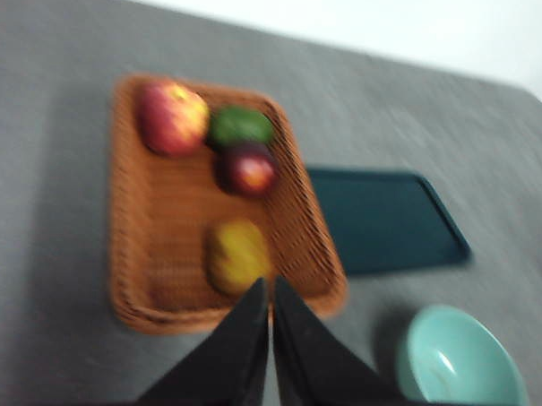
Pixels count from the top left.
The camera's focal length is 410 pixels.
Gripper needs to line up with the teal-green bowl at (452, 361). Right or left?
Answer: right
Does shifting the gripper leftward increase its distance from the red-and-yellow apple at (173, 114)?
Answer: no
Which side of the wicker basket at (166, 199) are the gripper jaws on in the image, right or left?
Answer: right
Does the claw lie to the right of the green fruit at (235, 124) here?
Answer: yes
